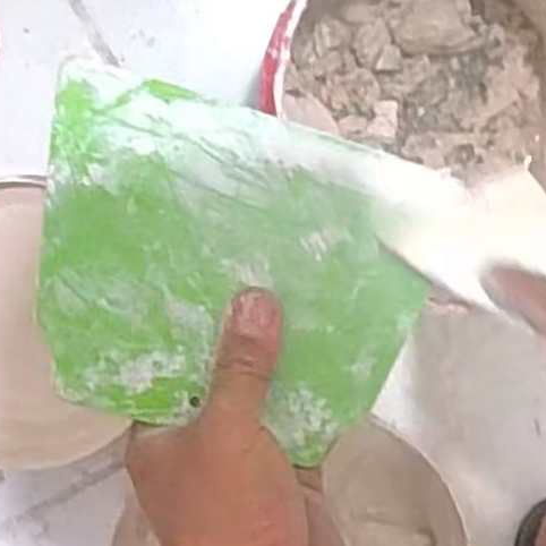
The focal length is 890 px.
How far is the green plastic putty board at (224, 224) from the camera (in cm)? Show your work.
Edges: (46, 194), (427, 298)
Actual span ≈ 15.7 cm
Span in pixels = sqrt((427 - 46)^2 + (298 - 194)^2) = 395 px
Distance = focal length * actual span / span in pixels = 890 * 15.7 / 395 = 35.4 cm
